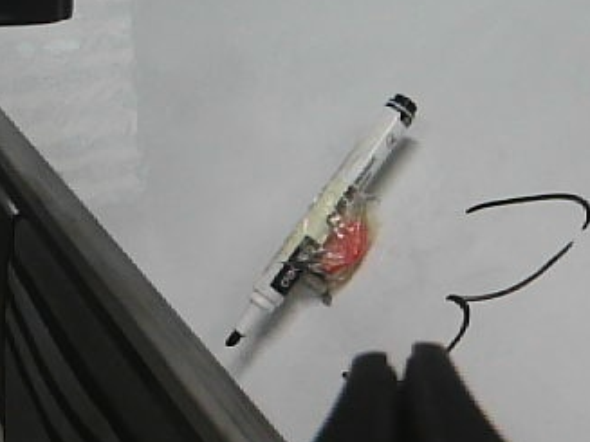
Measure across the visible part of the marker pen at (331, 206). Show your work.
Real size: about 14.0 cm
Opposite edges: (229, 346), (409, 100)
Apparent size = sqrt((409 - 229)^2 + (346 - 100)^2) = 305 px
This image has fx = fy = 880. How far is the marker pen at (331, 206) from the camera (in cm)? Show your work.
Depth = focal length * real size / apparent size = 880 * 14.0 / 305 = 40.4 cm
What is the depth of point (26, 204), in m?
0.609
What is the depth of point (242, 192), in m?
0.477
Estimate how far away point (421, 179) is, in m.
0.415
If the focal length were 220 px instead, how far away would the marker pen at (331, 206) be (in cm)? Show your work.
Depth = focal length * real size / apparent size = 220 * 14.0 / 305 = 10.1 cm
